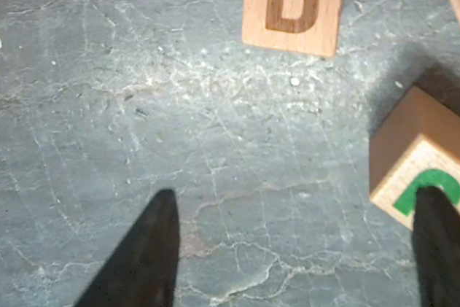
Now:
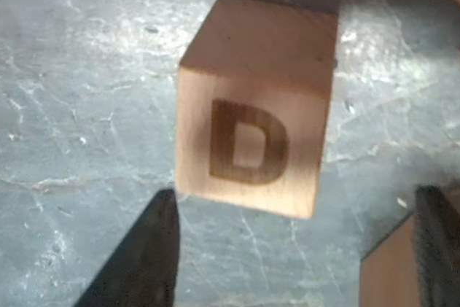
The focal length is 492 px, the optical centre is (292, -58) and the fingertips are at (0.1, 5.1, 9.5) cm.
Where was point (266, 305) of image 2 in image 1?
[297, 187]
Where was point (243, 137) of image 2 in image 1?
out of view
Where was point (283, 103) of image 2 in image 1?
out of view
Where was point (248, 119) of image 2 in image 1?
out of view
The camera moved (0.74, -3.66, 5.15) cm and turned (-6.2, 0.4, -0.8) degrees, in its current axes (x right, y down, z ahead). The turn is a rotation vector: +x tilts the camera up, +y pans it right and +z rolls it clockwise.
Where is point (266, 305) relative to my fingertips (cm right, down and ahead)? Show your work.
Match in image 1: (297, 187)
Lens distortion: small
With the camera's turn undone = (297, 187) rotated by (6.2, -0.4, 0.8) degrees = (291, 124)
Parallax in y = 124 - 305 = -181 px
Pixels from centre = 124 - (-58) = 182 px
Depth = (focal length * move down - pixels from centre * move ahead) / parallax = (492 * (-3.66) - 182 * 5.15) / (-181) = (-1800.72 - 937.3) / (-181) = -2738.02 / (-181) = 15.1 cm
Right of the camera: about -0.8 cm
Down from the camera: about 10.4 cm
From the fingertips = (right, down, depth) - fingertips = (-0.8, 10.4, 15.1) - (0.1, 5.1, 9.5) = (-0.9, 5.3, 5.6) cm
Would closing now pinch that exact spot? no
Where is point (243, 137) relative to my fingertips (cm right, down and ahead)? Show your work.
Match in image 1: out of view, so can't triangulate
Estimated depth: about 9.7 cm
Right of the camera: about -1.0 cm
Down from the camera: about 3.6 cm
From the fingertips = (right, down, depth) - fingertips = (-1.0, 3.6, 9.7) - (0.1, 5.1, 9.5) = (-1.1, -1.5, 0.2) cm
Would closing now pinch that exact spot? maybe
